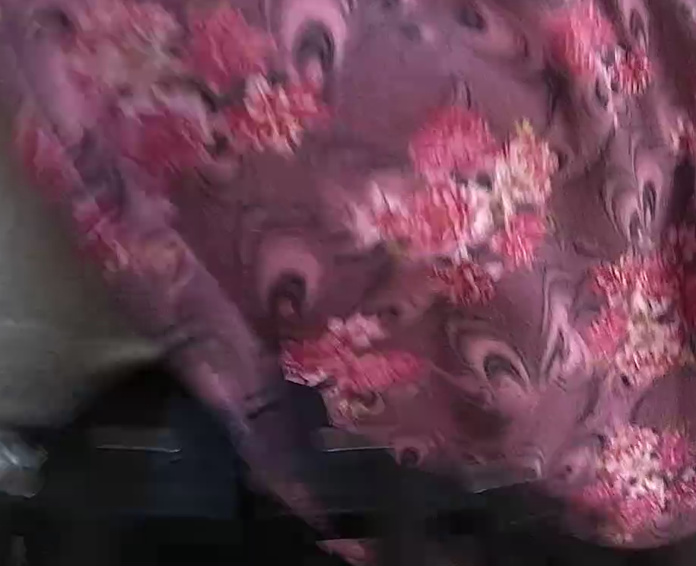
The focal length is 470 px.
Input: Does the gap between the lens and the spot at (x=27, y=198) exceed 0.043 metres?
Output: Yes
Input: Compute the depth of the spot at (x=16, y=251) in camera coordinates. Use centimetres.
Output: That's 9.7 centimetres.
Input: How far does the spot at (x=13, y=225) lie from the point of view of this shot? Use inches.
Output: Estimated at 3.7 inches.
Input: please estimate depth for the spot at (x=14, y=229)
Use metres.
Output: I'd say 0.095 metres.
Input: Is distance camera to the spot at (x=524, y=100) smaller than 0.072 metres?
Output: No
